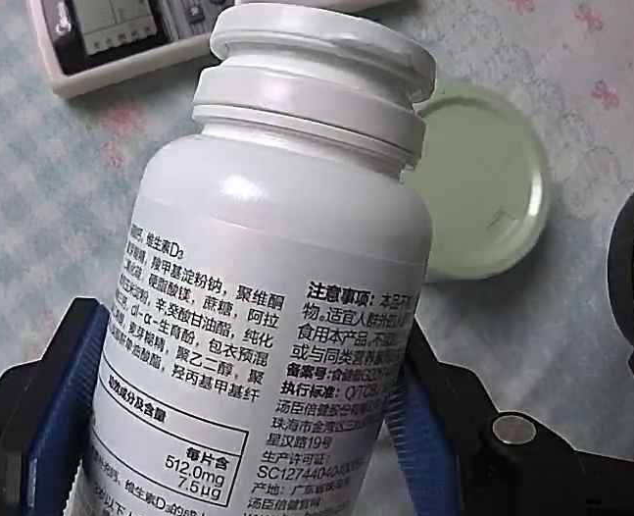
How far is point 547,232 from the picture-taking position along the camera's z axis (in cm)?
25.1

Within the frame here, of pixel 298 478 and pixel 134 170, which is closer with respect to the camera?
pixel 298 478

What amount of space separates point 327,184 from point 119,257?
159 mm

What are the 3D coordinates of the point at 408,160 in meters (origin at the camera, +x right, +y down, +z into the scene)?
(0.014, -0.015, 0.091)

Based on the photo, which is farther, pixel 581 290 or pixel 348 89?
pixel 581 290

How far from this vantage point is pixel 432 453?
0.086 metres

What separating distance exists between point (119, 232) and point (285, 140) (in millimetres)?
154

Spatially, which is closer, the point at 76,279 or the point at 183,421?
the point at 183,421

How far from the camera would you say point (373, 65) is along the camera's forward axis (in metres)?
0.085

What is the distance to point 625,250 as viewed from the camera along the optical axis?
0.468 feet

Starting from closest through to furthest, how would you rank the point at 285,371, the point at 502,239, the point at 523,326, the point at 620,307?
1. the point at 285,371
2. the point at 620,307
3. the point at 502,239
4. the point at 523,326

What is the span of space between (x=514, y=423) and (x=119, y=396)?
0.195ft

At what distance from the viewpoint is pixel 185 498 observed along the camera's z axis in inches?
3.19

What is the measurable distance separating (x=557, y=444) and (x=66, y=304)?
187 millimetres

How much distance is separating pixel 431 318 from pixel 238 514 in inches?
6.71

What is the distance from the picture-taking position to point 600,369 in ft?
0.829

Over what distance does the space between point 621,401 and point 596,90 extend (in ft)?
0.478

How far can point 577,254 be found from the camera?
25.3 centimetres

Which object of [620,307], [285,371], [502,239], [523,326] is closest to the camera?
[285,371]

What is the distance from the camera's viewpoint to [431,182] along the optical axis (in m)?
0.204

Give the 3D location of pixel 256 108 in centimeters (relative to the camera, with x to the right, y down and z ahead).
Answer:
(-0.9, -2.1, 8.4)

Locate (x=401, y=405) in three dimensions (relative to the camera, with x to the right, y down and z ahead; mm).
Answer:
(15, 26, 102)

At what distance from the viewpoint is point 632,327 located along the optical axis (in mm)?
143
